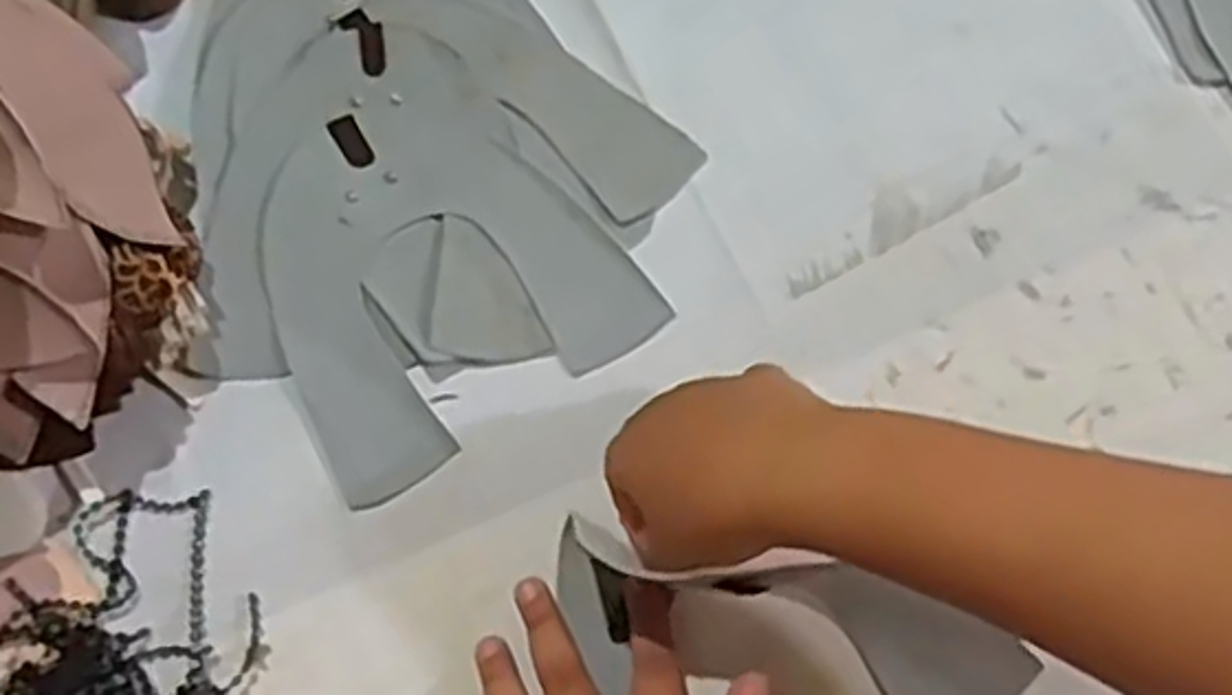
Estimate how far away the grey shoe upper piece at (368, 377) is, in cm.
54.0
